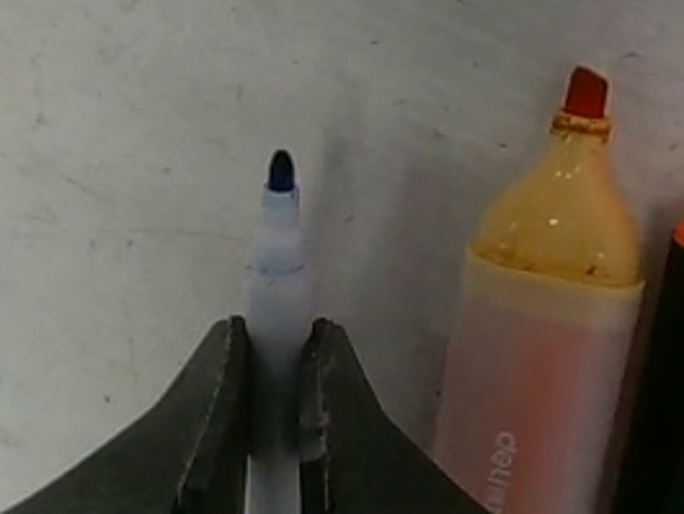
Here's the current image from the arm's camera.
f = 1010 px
[INFO] the spot at (x=522, y=205) camera distance: 132 mm
[INFO] the spot at (x=303, y=27) distance from viewpoint: 143 mm
[INFO] the spot at (x=86, y=249) z-depth: 164 mm
[INFO] the spot at (x=633, y=3) or the spot at (x=202, y=169) farther away: the spot at (x=202, y=169)
[INFO] the spot at (x=305, y=76) camera depth: 145 mm
[INFO] the spot at (x=305, y=76) / the spot at (x=633, y=3) distance: 46 mm
[INFO] sensor-to-spot at (x=181, y=99) distance: 151 mm
